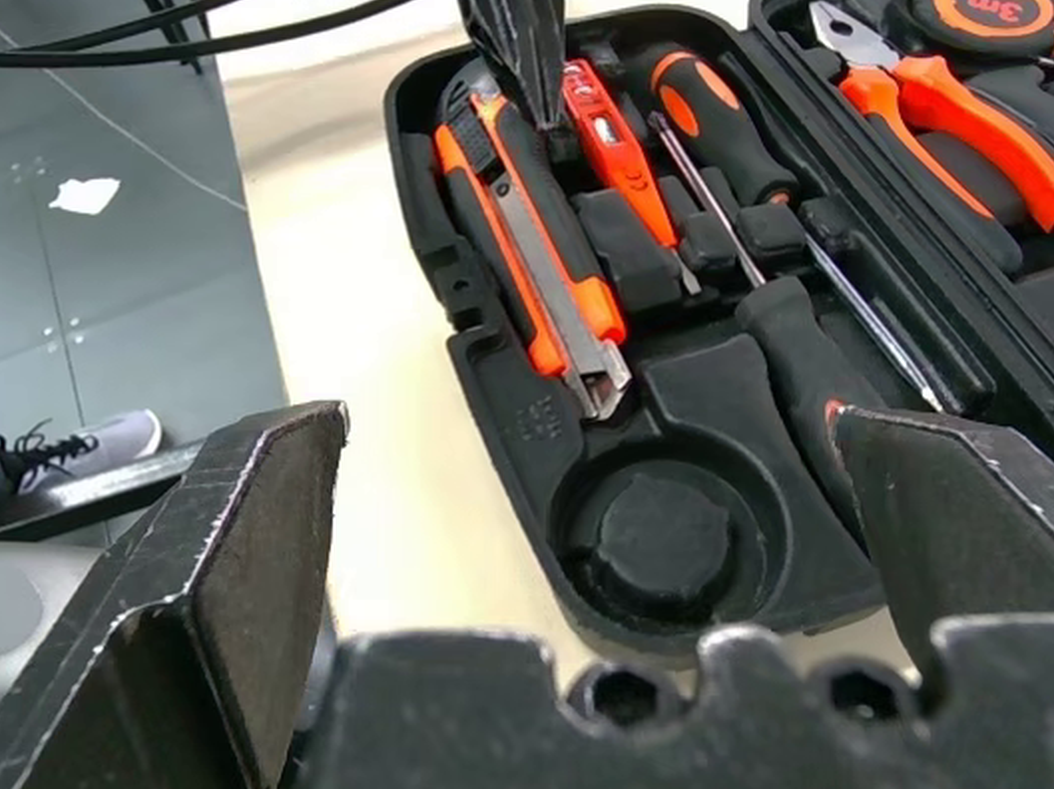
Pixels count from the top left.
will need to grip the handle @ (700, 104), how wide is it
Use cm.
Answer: 2.4
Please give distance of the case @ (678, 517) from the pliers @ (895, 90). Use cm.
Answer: 18.0
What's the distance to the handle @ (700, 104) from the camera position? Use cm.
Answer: 28.1
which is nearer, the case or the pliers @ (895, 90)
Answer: case
